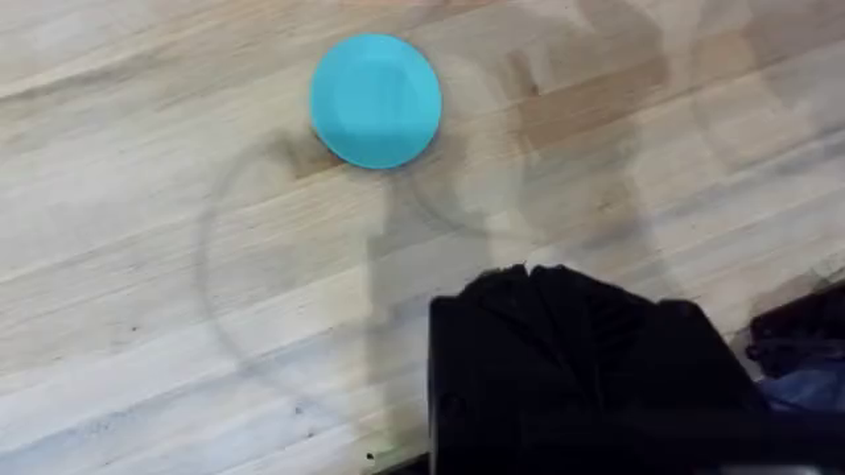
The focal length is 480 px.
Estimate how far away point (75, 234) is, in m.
0.408
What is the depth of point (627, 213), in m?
0.475
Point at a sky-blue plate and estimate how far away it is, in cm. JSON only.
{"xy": [376, 100], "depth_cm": 42.6}
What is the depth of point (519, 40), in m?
0.441
